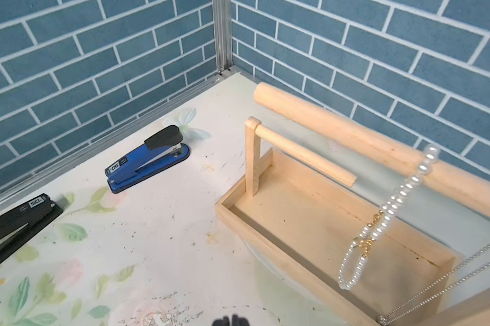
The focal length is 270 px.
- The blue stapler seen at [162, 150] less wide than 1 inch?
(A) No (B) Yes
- (A)
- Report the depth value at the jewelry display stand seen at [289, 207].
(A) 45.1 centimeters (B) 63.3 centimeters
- (A)
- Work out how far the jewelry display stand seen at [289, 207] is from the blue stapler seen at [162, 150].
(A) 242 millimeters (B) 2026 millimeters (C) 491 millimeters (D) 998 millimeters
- (A)
